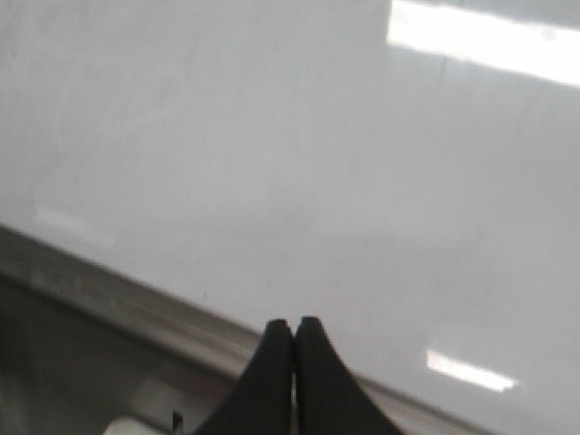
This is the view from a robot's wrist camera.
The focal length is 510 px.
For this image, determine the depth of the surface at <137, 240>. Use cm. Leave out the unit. 21.3
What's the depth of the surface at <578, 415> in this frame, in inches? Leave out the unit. 6.7
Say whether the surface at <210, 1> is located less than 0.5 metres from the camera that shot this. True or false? true
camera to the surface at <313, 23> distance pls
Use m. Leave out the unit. 0.213
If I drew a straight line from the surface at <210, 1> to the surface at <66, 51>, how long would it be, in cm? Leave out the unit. 7.1
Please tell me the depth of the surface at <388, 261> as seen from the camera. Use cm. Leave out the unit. 19.1
